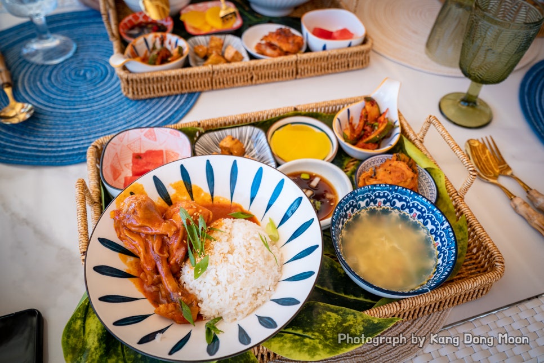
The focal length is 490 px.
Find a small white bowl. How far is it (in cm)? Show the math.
Pixel: (355, 112)
Endpoints: (345, 151), (400, 82)
Size in the image = sqrt((400 - 345)**2 + (151 - 82)**2) = 88 px
Actual size ~ 9.7 cm
Distance = focal length * actual size / size in the image = 490 * 9.7 / 88 = 54.0 cm
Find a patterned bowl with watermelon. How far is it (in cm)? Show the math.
Pixel: (139, 154)
Endpoints: (100, 172), (184, 134)
Size in the image = sqrt((184 - 100)**2 + (172 - 134)**2) = 92 px
Actual size ~ 9.6 cm
Distance = focal length * actual size / size in the image = 490 * 9.6 / 92 = 51.1 cm
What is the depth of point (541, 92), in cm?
63.9
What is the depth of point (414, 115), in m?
0.619
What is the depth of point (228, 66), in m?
0.605
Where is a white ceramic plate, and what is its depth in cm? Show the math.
Pixel: (242, 134)
Endpoints: (197, 138), (270, 146)
Size in the image = sqrt((270 - 197)**2 + (146 - 138)**2) = 73 px
Actual size ~ 7.9 cm
Distance = focal length * actual size / size in the image = 490 * 7.9 / 73 = 53.0 cm
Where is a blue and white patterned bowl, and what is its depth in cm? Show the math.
Pixel: (408, 208)
Endpoints: (342, 199), (454, 262)
Size in the image = sqrt((454 - 342)**2 + (262 - 199)**2) = 129 px
Actual size ~ 11.5 cm
Distance = focal length * actual size / size in the image = 490 * 11.5 / 129 = 43.7 cm
